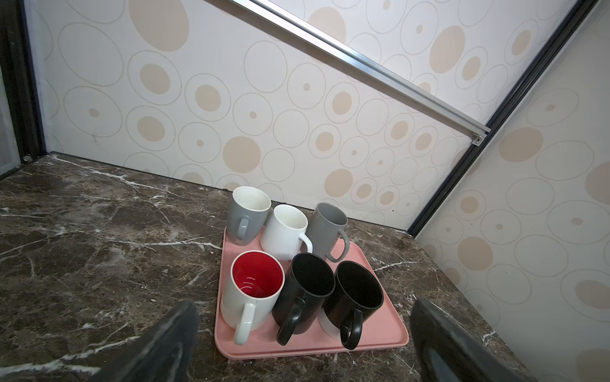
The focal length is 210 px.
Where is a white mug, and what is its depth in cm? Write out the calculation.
Location: (282, 237)
Edges: (261, 236), (306, 228)
Size in pixels = sqrt((306 - 261)**2 + (236 - 228)**2) = 46 px
Real size ~ 10.1 cm
Depth = focal length * real size / size in pixels = 210 * 10.1 / 46 = 46.1 cm
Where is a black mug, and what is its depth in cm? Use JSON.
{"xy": [312, 272], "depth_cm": 39.1}
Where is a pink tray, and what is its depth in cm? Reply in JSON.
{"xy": [384, 330], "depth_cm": 43.2}
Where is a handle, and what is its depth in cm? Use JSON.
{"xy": [350, 338], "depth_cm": 30.6}
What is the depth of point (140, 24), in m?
0.431
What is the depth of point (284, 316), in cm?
34.4
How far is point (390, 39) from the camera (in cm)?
54.2
